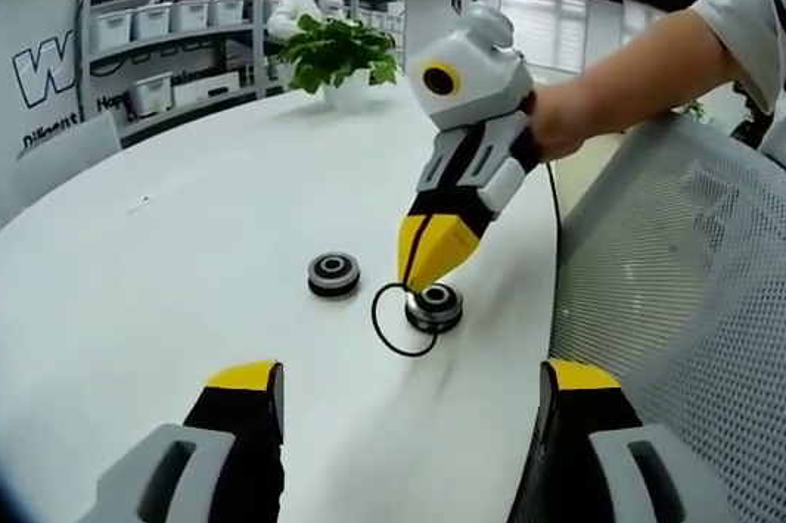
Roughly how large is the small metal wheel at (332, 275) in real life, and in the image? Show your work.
True size ≈ 4.1 cm
Opposite edges: (308, 275), (359, 275)
Apparent size = 359 - 308 = 51 px
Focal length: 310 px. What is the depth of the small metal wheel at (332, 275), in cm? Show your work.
Distance = focal length * true size / apparent size = 310 * 4.1 / 51 = 24.9 cm
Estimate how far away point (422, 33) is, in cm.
451.0
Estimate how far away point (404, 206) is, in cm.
37.2
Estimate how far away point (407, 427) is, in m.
0.151
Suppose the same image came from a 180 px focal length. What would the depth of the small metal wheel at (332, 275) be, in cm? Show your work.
Distance = focal length * true size / apparent size = 180 * 4.1 / 51 = 14.5 cm
